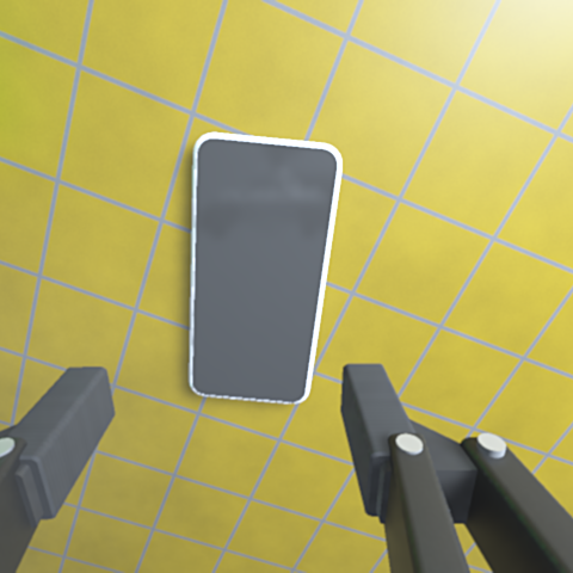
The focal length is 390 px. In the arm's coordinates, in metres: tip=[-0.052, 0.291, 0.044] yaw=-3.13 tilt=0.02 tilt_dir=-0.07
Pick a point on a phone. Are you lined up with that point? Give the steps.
Phone: at (258, 264)
Spot straight below the gripper: (253, 269)
Offset right in the image ≈ 0.002 m
Offset up in the image ≈ 0.003 m
Image right, in the arm's axes = (cos(yaw), sin(yaw)) = (cos(-3.13), sin(-3.13)) = (-1.000, -0.012)
Image up, in the arm's axes = (-sin(yaw), cos(yaw)) = (0.012, -1.000)
Move = offset right × image right + offset up × image up = 0.002 × (-1.000, -0.012) + 0.003 × (0.012, -1.000) = (-0.002, -0.003) m
Target = tip + move = (-0.052, 0.291) + (-0.002, -0.003) = (-0.054, 0.288) m
Length of the move = √((-0.002)² + (-0.003)²) = 0.004 m
Lined up (within 0.02 m)? 0.004 < 0.02, so yes
